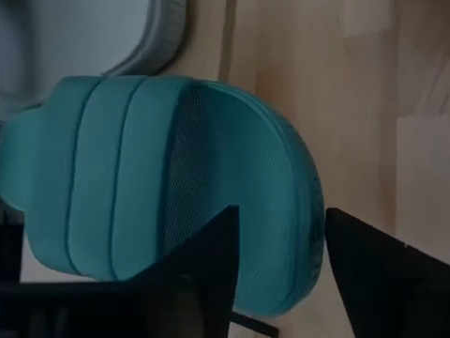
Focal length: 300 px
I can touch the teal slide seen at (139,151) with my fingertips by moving 0.058 m to the left, 0.020 m up and 0.024 m forward.
